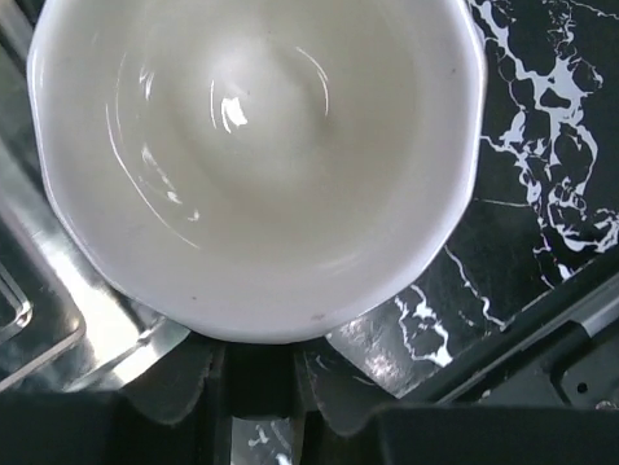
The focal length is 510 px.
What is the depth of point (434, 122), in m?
0.09
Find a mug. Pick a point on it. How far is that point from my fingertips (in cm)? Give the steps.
Where the fingertips would meet: pixel (266, 314), depth ≈ 14.9 cm
Mug: pixel (280, 175), depth ≈ 13.0 cm
Forward = object depth − fingertip depth = 13.0 − 14.9 = -1.9 cm
Right of the fingertips ≈ 0.4 cm
Down from the fingertips ≈ -3.8 cm
Distance = √(forward² + right² + down²) = √((-1.9)² + 0.4² + (-3.8)²) = 4.3 cm
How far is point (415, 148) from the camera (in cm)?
10.0
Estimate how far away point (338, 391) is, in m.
0.08
